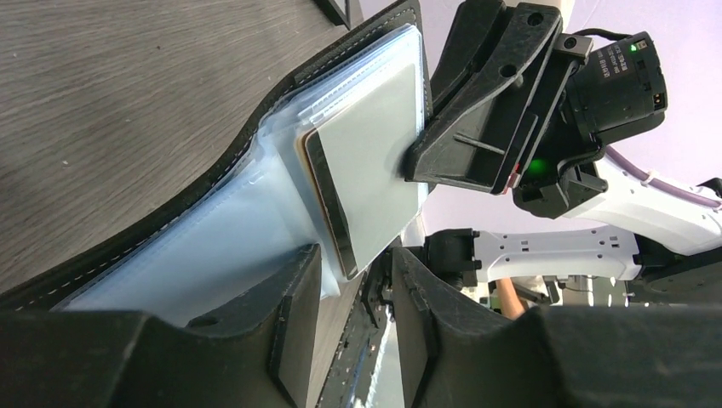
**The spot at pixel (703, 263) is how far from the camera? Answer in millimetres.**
Looks like 390 mm.

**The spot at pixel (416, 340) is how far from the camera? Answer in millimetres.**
Looks like 79 mm.

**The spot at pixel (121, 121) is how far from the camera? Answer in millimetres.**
Looks like 207 mm.

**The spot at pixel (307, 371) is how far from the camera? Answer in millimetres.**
Looks like 110 mm.

